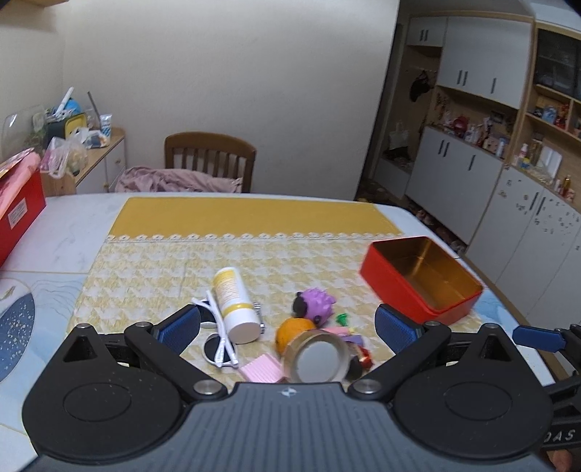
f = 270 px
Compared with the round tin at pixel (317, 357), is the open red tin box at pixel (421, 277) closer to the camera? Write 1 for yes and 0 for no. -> 0
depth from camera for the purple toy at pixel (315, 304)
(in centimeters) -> Estimated at 35.6 cm.
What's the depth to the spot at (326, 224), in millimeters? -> About 633 mm.
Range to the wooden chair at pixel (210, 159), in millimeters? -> Its depth is about 1203 mm.
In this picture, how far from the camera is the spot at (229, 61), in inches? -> It's about 39.7 in away.
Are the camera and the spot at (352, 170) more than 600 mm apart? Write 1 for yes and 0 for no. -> 1
